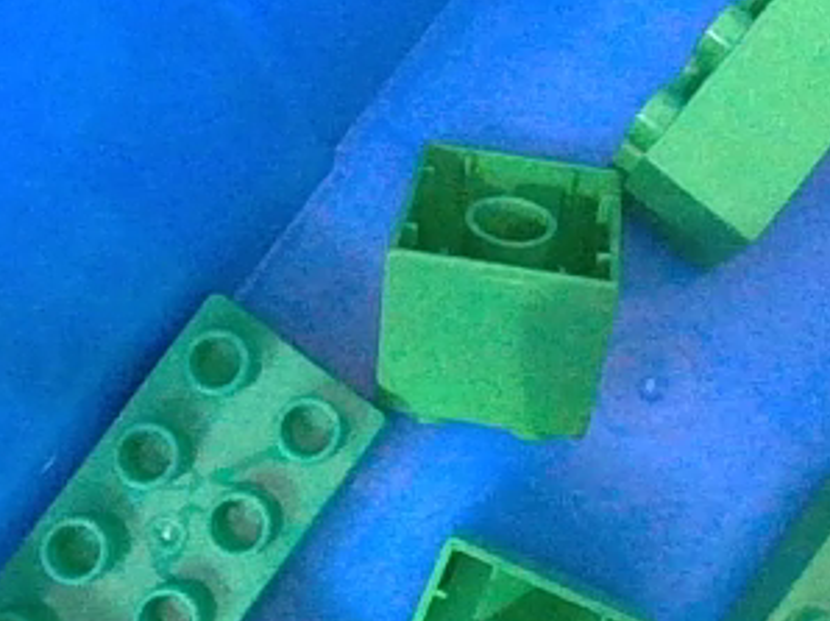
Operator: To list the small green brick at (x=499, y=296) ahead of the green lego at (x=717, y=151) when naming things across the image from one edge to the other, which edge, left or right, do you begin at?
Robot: Left
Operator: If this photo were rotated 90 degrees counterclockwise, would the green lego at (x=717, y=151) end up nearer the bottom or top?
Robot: Top
